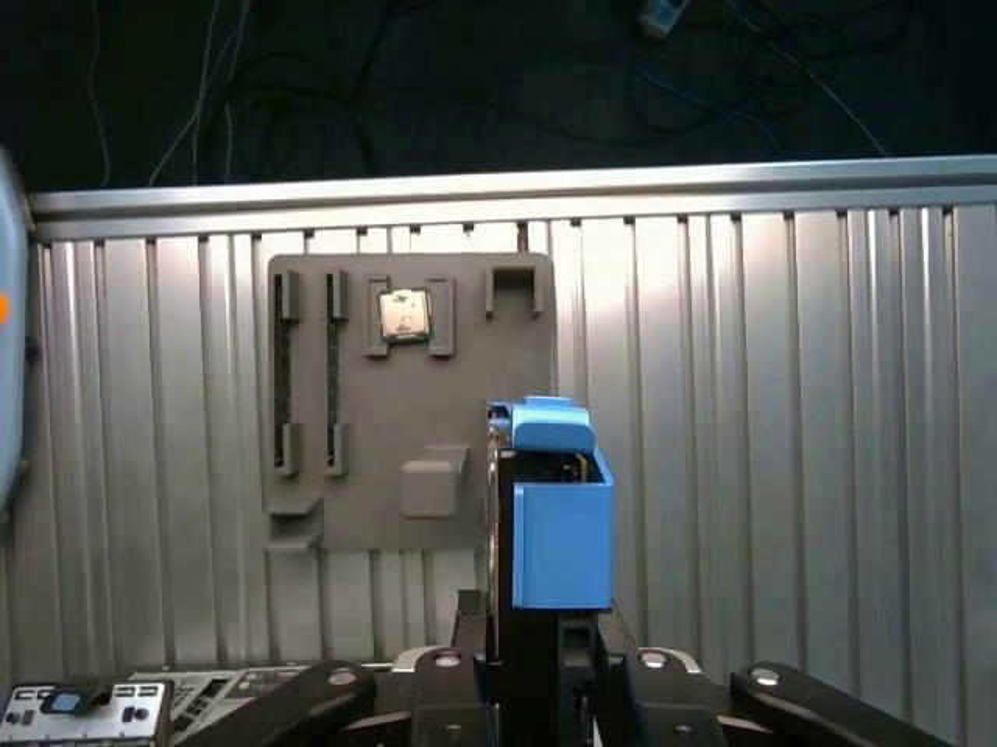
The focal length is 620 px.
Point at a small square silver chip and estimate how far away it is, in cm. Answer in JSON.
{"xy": [405, 315], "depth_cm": 43.9}
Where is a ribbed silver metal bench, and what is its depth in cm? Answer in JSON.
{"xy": [810, 467], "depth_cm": 46.0}
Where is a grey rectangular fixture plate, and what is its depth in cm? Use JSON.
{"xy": [359, 467], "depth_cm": 45.3}
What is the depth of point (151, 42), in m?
1.300
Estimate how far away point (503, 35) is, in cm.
128.7
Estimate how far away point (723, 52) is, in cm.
129.1
